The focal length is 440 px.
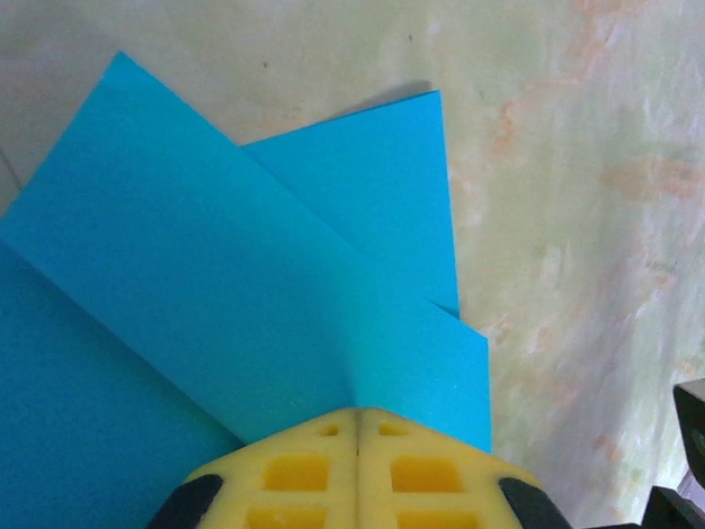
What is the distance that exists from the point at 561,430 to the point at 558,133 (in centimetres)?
12.8

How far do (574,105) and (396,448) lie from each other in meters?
0.117

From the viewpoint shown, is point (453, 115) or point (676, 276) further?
point (676, 276)

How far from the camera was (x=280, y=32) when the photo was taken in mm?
66

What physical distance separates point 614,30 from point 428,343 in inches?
4.81

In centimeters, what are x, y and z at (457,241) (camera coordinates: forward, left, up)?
(10.7, -2.5, 0.6)

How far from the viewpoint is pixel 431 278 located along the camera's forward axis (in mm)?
101

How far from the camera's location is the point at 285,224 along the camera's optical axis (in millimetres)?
72

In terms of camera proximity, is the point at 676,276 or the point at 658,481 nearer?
the point at 676,276

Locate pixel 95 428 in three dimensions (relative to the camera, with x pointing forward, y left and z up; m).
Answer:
(0.061, 0.036, -0.023)

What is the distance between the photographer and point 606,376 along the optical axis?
0.217 m

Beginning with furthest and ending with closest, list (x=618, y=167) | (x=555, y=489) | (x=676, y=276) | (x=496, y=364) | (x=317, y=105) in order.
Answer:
(x=676, y=276)
(x=555, y=489)
(x=618, y=167)
(x=496, y=364)
(x=317, y=105)

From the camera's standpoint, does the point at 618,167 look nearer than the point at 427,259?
No

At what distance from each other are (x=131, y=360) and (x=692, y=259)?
1.153 ft

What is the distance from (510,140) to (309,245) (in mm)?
68

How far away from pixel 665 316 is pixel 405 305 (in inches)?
10.32

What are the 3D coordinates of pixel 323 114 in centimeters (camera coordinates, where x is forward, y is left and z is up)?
(7.4, 0.5, 2.5)

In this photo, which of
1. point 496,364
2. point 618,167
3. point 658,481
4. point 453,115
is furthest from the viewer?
point 658,481

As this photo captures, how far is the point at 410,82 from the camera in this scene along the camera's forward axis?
8.6 centimetres

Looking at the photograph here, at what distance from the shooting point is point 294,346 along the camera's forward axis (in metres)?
0.079

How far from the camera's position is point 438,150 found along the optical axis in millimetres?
92

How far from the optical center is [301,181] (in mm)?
73

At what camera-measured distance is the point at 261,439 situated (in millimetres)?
77
